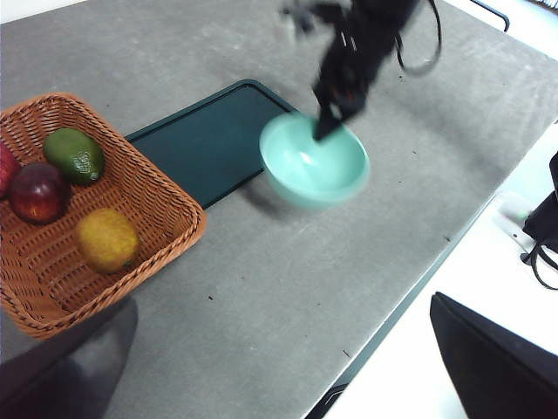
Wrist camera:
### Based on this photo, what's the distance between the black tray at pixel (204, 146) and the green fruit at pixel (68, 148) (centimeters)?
17.5 cm

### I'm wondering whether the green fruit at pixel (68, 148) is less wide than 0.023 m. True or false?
false

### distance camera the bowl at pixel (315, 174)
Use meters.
0.500 m

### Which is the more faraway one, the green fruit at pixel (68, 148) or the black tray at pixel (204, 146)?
the black tray

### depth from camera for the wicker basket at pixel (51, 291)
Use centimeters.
40.8 cm

